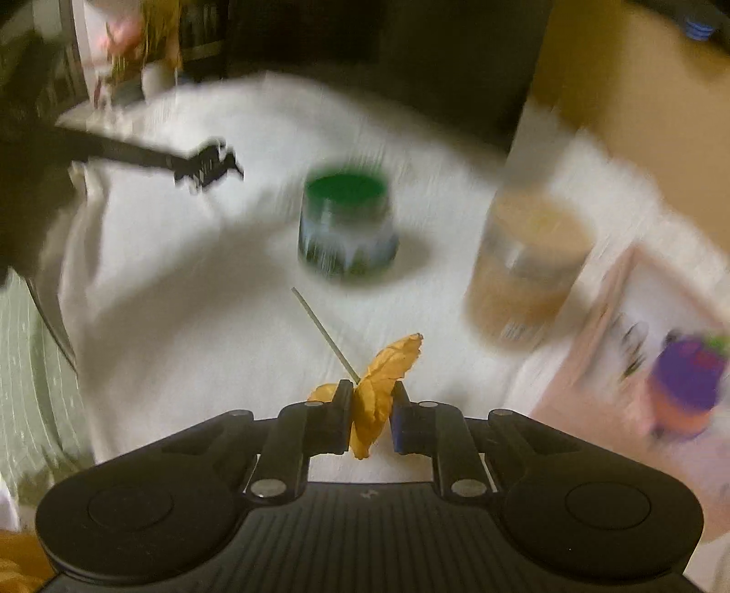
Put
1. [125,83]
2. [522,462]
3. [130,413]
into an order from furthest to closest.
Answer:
[125,83] → [130,413] → [522,462]

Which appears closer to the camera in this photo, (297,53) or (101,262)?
(101,262)

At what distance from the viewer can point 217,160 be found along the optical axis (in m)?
0.265

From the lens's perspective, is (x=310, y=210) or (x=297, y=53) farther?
(x=297, y=53)

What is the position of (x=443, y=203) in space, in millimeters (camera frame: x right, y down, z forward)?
(84, -115, 359)

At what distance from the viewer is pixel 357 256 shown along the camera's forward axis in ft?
0.835

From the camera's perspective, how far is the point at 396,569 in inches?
1.49

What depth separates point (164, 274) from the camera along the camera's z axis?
0.288 meters

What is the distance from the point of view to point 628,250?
24.3cm

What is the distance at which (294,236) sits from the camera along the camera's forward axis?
324 millimetres

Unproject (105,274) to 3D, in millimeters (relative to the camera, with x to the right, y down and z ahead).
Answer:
(-287, -36, 289)

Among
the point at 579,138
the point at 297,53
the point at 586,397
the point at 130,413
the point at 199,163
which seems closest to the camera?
the point at 586,397

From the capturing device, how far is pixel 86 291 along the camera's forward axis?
27.0cm

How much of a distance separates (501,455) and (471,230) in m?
0.301

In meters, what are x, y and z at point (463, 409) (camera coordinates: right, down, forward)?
(0.066, 0.070, 0.217)

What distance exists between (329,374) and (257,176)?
0.799 feet

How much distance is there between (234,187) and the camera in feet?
1.159

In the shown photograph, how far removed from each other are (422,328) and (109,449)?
10.31 inches

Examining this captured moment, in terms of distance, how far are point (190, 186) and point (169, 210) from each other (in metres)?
0.052

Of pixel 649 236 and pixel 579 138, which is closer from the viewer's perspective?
pixel 649 236

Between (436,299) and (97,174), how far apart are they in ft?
1.875

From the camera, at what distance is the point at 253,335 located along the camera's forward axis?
25.2 centimetres

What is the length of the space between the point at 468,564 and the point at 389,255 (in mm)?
252
